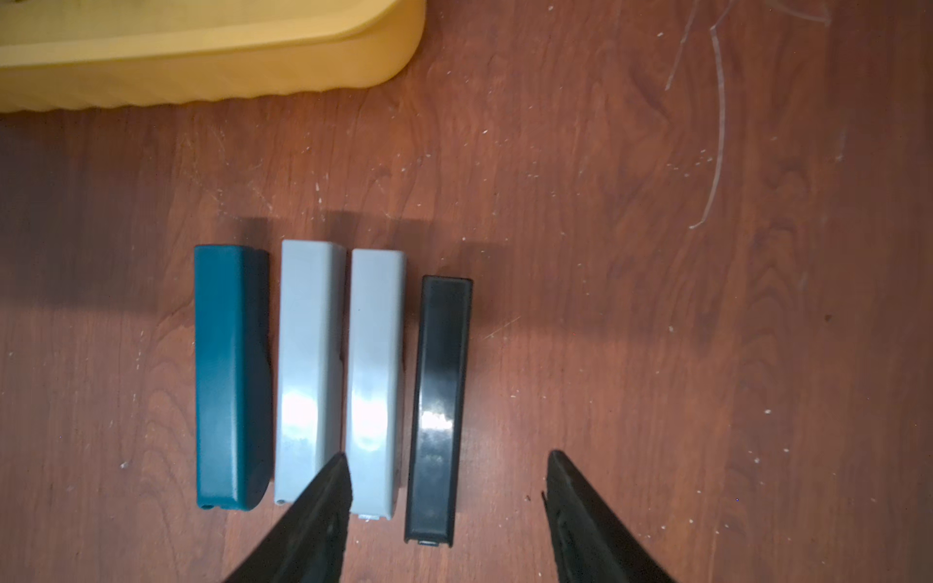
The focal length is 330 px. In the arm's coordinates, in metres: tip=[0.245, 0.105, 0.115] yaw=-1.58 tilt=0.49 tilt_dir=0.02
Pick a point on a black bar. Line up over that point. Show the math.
Black bar: at (445, 294)
Where the gripper would land: (457, 398)
Error right in the picture ≈ -0.006 m
Error up in the picture ≈ 0.049 m
Picture right, in the arm's axes = (cos(yaw), sin(yaw)) = (cos(-1.58), sin(-1.58)) = (-0.009, -1.000)
Picture up, in the arm's axes = (-sin(yaw), cos(yaw)) = (1.000, -0.009)
Move = error right × picture right + error up × picture up = -0.006 × (-0.009, -1.000) + 0.049 × (1.000, -0.009) = (0.049, 0.006) m
Goal = tip + move = (0.245, 0.105) + (0.049, 0.006) = (0.294, 0.111) m
Length of the move = √(0.049² + 0.006²) = 0.049 m
Already lined up (within 0.02 m)? 0.049 ≥ 0.02, so no
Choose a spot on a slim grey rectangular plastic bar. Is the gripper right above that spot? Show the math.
Slim grey rectangular plastic bar: at (377, 268)
Where the gripper would land: (457, 398)
Error right in the picture ≈ -0.042 m
Error up in the picture ≈ 0.062 m
Picture right, in the arm's axes = (cos(yaw), sin(yaw)) = (cos(-1.58), sin(-1.58)) = (-0.009, -1.000)
Picture up, in the arm's axes = (-sin(yaw), cos(yaw)) = (1.000, -0.009)
Move = error right × picture right + error up × picture up = -0.042 × (-0.009, -1.000) + 0.062 × (1.000, -0.009) = (0.062, 0.041) m
Goal = tip + move = (0.245, 0.105) + (0.062, 0.041) = (0.307, 0.146) m
Length of the move = √(0.062² + 0.041²) = 0.074 m
Lined up (within 0.02 m)? 0.074 ≥ 0.02, so no
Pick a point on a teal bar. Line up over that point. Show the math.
Teal bar: at (231, 270)
Where the gripper would land: (457, 398)
Error right in the picture ≈ -0.123 m
Error up in the picture ≈ 0.060 m
Picture right, in the arm's axes = (cos(yaw), sin(yaw)) = (cos(-1.58), sin(-1.58)) = (-0.009, -1.000)
Picture up, in the arm's axes = (-sin(yaw), cos(yaw)) = (1.000, -0.009)
Move = error right × picture right + error up × picture up = -0.123 × (-0.009, -1.000) + 0.060 × (1.000, -0.009) = (0.061, 0.122) m
Goal = tip + move = (0.245, 0.105) + (0.061, 0.122) = (0.306, 0.227) m
Length of the move = √(0.061² + 0.122²) = 0.136 m
Already lined up (within 0.02 m)? 0.136 ≥ 0.02, so no
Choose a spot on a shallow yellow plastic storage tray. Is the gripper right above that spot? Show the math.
Shallow yellow plastic storage tray: at (85, 53)
Where the gripper would land: (457, 398)
Error right in the picture ≈ -0.156 m
Error up in the picture ≈ 0.142 m
Picture right, in the arm's axes = (cos(yaw), sin(yaw)) = (cos(-1.58), sin(-1.58)) = (-0.009, -1.000)
Picture up, in the arm's axes = (-sin(yaw), cos(yaw)) = (1.000, -0.009)
Move = error right × picture right + error up × picture up = -0.156 × (-0.009, -1.000) + 0.142 × (1.000, -0.009) = (0.143, 0.155) m
Goal = tip + move = (0.245, 0.105) + (0.143, 0.155) = (0.388, 0.260) m
Length of the move = √(0.143² + 0.155²) = 0.211 m
Lined up (within 0.02 m)? 0.211 ≥ 0.02, so no
